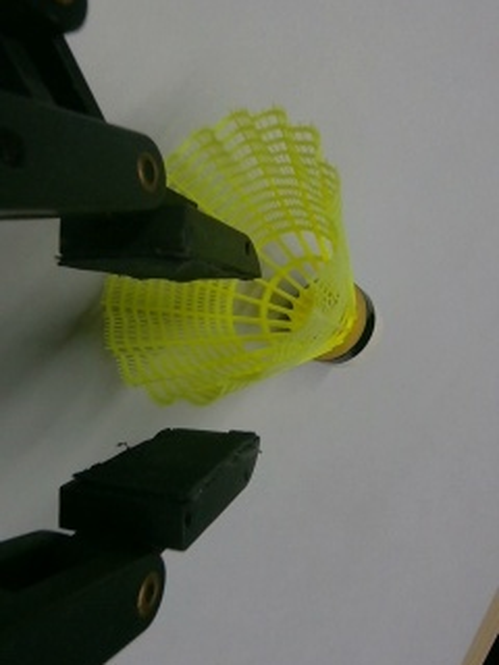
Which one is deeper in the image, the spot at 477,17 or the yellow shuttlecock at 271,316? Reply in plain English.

The spot at 477,17 is further.

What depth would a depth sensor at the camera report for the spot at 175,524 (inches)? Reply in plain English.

That's 2.7 inches.

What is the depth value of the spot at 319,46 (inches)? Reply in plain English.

Roughly 5.4 inches.

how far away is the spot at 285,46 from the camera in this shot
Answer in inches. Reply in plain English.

Somewhere near 5.2 inches.

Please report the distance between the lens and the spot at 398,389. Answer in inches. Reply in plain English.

Close to 7.4 inches.

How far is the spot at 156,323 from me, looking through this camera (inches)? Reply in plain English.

Approximately 4.7 inches.

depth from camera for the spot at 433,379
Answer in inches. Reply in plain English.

The spot at 433,379 sits about 7.8 inches away.

